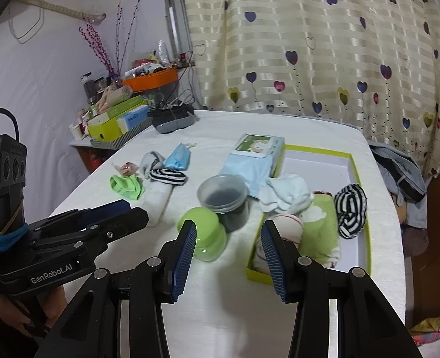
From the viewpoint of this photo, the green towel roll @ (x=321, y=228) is 8 inches away.
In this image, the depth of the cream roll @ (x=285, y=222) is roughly 8 inches.
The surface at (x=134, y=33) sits 31 inches from the camera.
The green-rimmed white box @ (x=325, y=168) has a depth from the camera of 14 inches.
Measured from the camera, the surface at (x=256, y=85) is 28 inches away.
